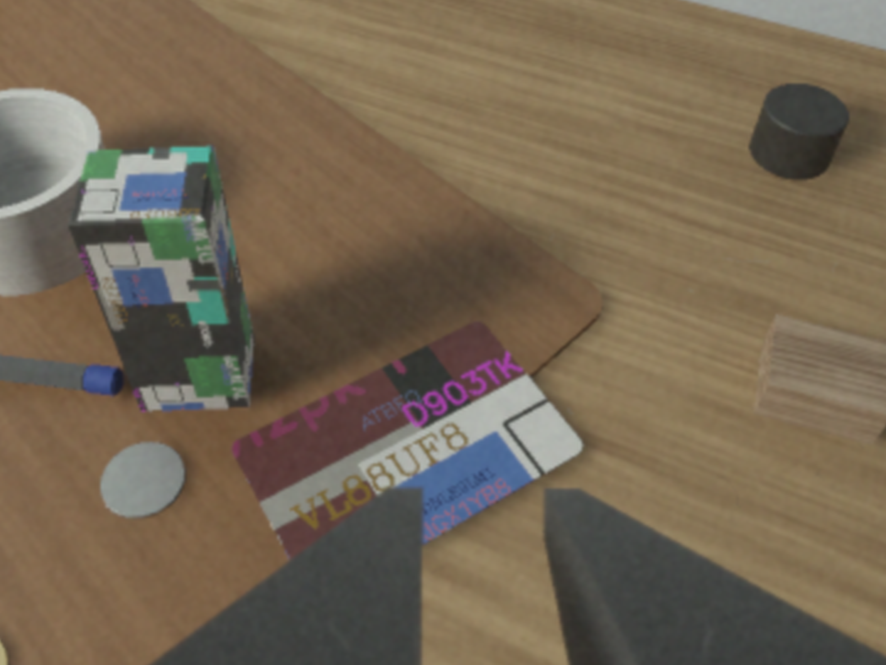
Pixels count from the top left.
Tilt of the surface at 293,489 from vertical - 90 deg
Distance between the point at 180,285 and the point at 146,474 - 6.1cm
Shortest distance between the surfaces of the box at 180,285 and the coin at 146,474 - 1.1cm
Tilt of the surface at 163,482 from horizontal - 1 deg
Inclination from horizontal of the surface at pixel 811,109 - 0 deg
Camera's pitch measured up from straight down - 37 deg
